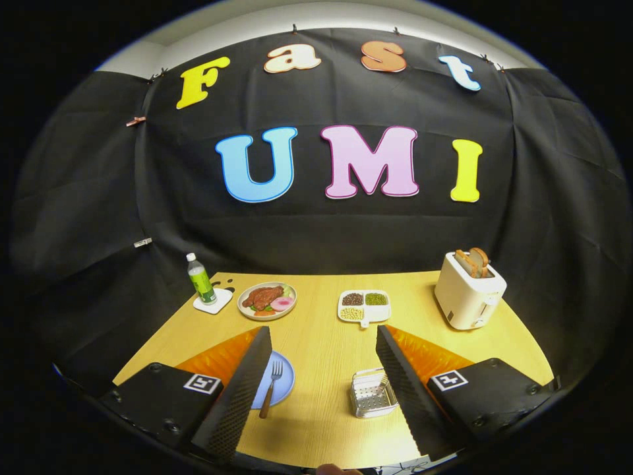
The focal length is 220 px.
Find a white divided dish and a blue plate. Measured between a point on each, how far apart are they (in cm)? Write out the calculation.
White divided dish: at (376, 312), depth ≈ 57.8 cm
Blue plate: at (283, 386), depth ≈ 35.0 cm
Offset in the image plane ≈ 26.2 cm
Depth offset = 57.8 - 35.0 = 22.8 cm
Total distance = √(offset in the image plane² + depth offset²) = √(26.2² + 22.8²) = 34.7 cm
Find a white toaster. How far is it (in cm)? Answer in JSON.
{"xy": [467, 295], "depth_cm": 41.6}
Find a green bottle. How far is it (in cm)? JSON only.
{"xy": [198, 274], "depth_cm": 62.7}
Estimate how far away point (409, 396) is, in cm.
7.1
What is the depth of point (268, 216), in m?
0.78
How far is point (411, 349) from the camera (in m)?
0.10
